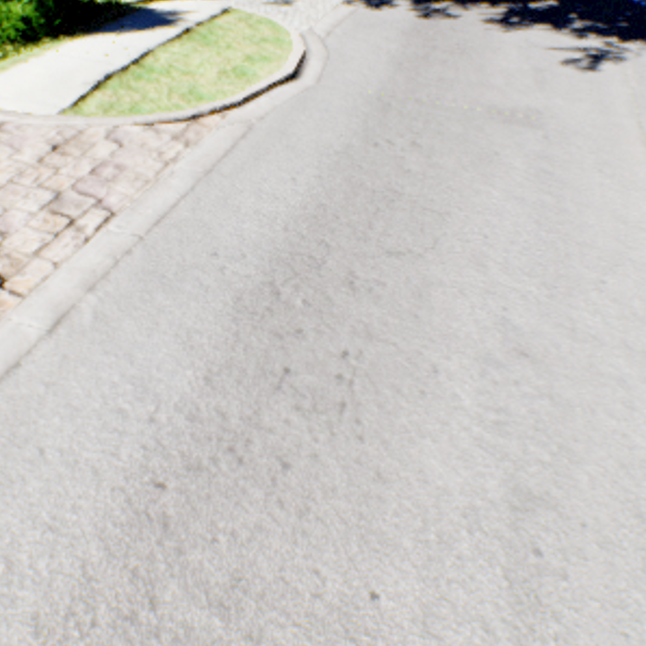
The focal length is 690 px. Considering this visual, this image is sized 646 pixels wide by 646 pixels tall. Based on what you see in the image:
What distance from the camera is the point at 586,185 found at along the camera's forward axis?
7328 mm

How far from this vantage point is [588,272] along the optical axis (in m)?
6.02

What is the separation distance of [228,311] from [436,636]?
2500 mm

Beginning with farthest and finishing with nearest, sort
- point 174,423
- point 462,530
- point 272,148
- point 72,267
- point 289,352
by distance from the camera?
point 272,148, point 72,267, point 289,352, point 174,423, point 462,530

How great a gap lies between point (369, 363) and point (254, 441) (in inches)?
41.3

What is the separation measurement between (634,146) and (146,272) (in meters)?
6.01

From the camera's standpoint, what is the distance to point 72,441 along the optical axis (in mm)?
3976

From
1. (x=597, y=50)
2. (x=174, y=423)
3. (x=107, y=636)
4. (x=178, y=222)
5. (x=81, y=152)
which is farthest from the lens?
(x=597, y=50)

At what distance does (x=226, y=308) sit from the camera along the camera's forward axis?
5.06 meters

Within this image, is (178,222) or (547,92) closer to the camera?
(178,222)

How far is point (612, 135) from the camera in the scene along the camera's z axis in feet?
27.9

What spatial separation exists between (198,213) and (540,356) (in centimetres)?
303

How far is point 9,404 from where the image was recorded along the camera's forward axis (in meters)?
4.12

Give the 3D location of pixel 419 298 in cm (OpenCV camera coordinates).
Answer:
(71, -22, 546)

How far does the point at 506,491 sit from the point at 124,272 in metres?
3.07

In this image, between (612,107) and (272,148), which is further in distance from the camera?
(612,107)

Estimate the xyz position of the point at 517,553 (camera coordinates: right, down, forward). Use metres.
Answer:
(0.95, 1.13, 3.84)

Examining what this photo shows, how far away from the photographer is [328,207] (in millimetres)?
6422

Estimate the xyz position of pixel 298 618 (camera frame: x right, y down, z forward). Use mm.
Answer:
(-142, 1332, 3401)

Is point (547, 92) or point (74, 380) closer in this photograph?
point (74, 380)

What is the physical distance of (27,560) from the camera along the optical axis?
11.2 feet

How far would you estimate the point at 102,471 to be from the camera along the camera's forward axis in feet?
12.6

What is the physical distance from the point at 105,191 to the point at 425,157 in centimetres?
344
